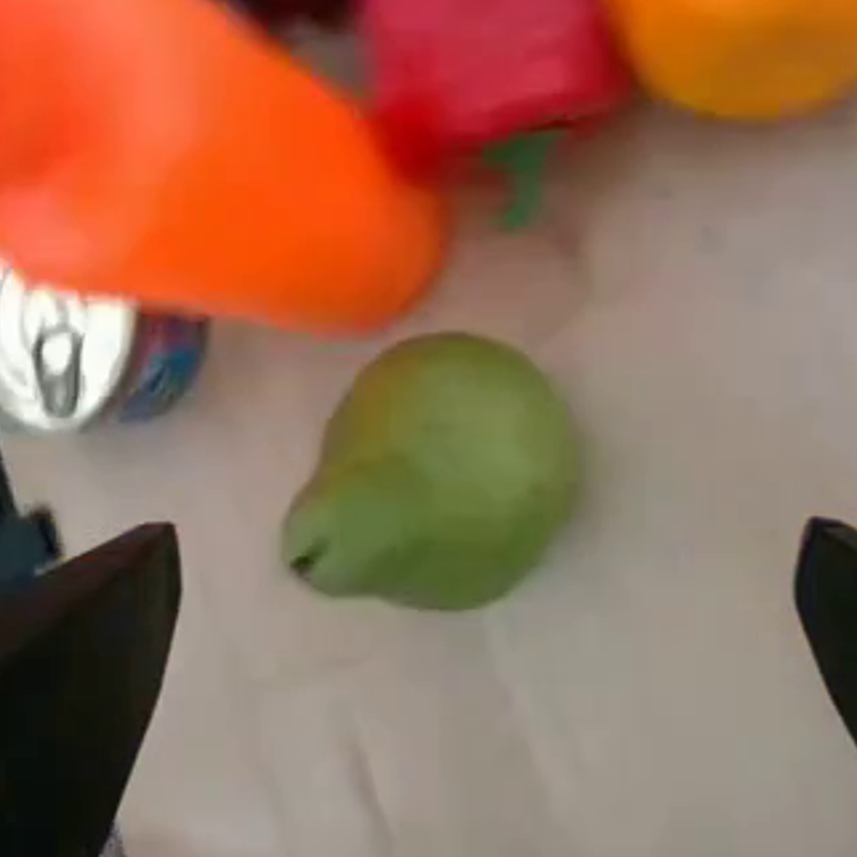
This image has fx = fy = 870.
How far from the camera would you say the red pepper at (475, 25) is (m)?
About 0.202 meters

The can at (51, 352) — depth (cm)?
About 29.8 centimeters

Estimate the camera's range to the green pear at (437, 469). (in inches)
About 8.2 inches

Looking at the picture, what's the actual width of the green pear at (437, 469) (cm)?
About 6.7 centimeters

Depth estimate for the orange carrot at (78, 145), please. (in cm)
About 15.8 centimeters

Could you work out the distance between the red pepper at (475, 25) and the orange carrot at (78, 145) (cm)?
About 9.7 centimeters

